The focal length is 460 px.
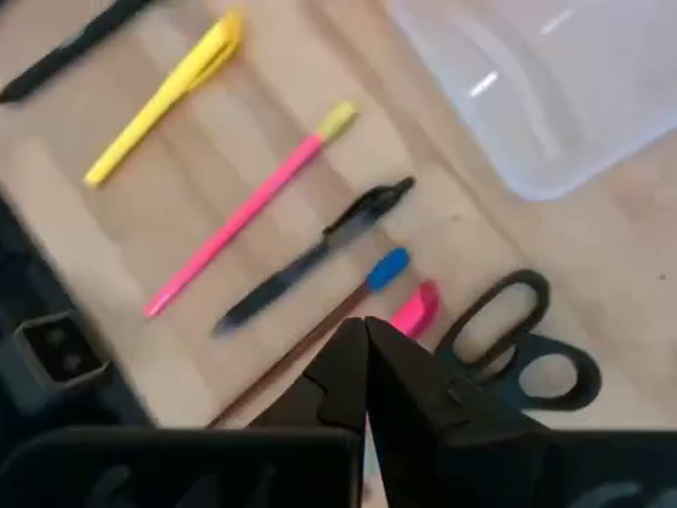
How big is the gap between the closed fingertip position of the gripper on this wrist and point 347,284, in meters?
0.141

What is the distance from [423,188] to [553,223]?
0.214ft

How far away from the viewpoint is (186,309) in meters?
0.273

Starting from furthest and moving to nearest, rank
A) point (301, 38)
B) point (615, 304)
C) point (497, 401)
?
point (301, 38) → point (615, 304) → point (497, 401)

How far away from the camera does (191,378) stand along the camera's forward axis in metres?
0.274

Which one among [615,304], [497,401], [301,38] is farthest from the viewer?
[301,38]

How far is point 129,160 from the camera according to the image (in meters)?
0.279

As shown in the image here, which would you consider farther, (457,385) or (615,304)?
(615,304)

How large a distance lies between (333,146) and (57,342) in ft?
0.645

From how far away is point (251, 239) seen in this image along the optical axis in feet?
0.860

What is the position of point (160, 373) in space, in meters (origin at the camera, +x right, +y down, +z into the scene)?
(-0.112, 0.075, 0.278)

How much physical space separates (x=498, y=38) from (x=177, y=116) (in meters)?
0.184

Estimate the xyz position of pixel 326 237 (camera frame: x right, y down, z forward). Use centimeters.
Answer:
(-0.7, -0.9, 24.7)

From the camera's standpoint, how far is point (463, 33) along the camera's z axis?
23.2 centimetres

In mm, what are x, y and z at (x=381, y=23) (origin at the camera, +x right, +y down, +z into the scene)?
(22, -122, 240)

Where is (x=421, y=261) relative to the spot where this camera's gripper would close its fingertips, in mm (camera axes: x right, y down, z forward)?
(38, -15, 132)

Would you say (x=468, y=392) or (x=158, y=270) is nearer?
(x=468, y=392)

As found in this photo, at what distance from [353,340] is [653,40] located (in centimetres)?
22.1

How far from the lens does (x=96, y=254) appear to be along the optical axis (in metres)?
0.286

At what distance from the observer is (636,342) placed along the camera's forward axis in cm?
22.2

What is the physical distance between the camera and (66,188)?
290 millimetres

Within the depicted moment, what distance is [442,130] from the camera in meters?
0.236

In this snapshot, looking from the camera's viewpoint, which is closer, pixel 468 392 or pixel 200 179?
pixel 468 392

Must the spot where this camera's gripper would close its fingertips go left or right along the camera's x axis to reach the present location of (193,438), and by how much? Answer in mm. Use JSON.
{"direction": "left", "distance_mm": 17}

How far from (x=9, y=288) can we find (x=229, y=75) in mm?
196

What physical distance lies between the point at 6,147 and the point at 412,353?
1.113 ft

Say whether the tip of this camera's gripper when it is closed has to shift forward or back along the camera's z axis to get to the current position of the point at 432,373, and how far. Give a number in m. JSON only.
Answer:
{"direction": "back", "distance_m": 0.035}
